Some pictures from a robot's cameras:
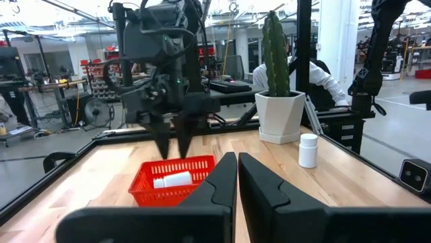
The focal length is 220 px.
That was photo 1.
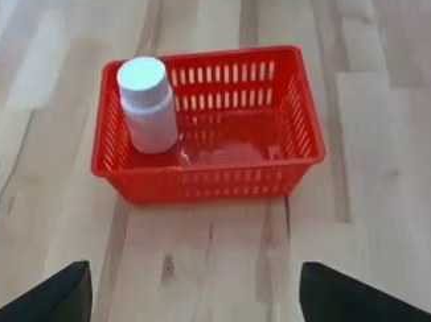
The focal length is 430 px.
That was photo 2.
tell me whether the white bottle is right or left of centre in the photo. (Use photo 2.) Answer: Left
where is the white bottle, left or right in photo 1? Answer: Right
